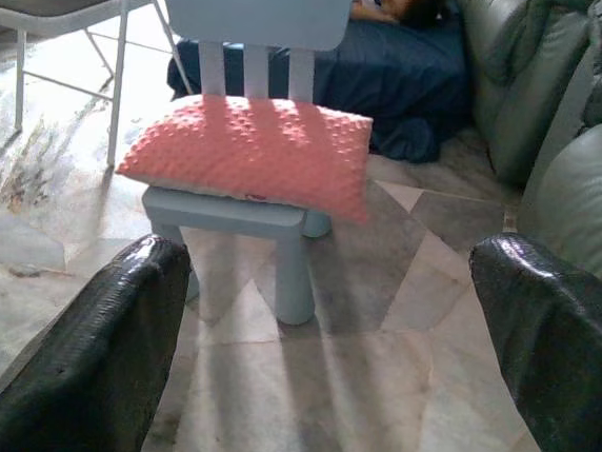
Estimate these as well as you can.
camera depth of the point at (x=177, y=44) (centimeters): 128.7
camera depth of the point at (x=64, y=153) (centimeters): 123.8
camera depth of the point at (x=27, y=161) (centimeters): 121.3
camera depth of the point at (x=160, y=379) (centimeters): 8.5
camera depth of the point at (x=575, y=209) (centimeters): 61.0
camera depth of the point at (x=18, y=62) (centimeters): 124.3
